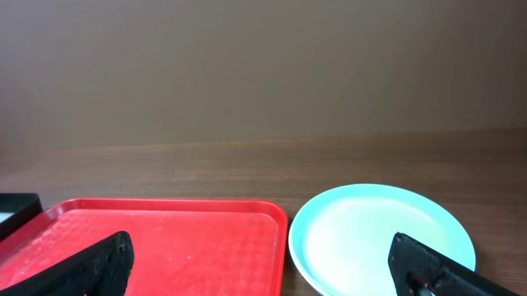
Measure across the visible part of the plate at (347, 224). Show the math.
True size ~ 18.5 cm
Edge pixels: (289, 240), (470, 240)
Apparent size = 470 - 289 = 181 px
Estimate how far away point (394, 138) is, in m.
0.561
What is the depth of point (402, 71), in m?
0.529
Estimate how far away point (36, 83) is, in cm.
67.4
